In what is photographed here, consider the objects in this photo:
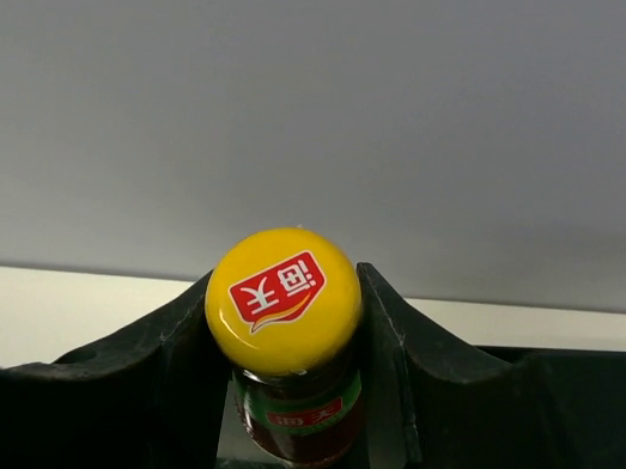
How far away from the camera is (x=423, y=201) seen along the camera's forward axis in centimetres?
23.8

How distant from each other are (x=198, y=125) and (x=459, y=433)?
0.624 feet

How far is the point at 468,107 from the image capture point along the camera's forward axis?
0.615ft

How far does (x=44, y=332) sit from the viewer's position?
12.49 inches

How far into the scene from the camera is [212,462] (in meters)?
0.106

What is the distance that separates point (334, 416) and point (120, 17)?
156 millimetres

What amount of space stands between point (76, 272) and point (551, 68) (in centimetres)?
32.6

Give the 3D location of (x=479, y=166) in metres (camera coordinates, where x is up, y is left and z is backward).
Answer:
(0.031, -0.076, -0.213)

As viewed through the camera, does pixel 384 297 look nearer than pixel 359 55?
Yes

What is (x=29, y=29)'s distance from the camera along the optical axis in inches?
6.97

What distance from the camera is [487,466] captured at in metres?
0.038

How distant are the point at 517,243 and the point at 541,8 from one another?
0.138 metres

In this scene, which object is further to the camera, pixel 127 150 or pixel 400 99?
pixel 127 150

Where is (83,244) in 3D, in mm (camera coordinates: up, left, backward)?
(-7, 152, -310)

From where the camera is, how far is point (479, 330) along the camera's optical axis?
0.993 ft

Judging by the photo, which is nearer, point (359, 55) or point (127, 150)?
point (359, 55)

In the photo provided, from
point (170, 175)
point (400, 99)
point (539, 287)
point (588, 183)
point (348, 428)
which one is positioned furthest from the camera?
point (539, 287)

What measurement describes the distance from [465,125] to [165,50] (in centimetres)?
12.4

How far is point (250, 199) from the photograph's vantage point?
0.251 m

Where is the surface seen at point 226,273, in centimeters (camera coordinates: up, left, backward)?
(-0.8, 1.9, -10.3)

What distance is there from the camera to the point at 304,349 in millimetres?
93

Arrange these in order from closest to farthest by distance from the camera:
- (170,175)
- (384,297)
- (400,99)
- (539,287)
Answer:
(384,297)
(400,99)
(170,175)
(539,287)

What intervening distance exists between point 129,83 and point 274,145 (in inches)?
2.63
